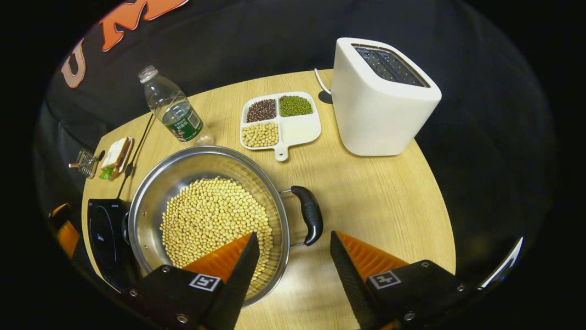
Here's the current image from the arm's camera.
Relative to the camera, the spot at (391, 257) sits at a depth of 0.089 metres.
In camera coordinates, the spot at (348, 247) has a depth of 0.113 metres.
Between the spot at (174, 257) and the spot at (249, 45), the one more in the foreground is the spot at (174, 257).
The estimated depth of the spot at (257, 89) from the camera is 0.418 metres.
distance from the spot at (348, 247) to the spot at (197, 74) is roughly 0.625 metres
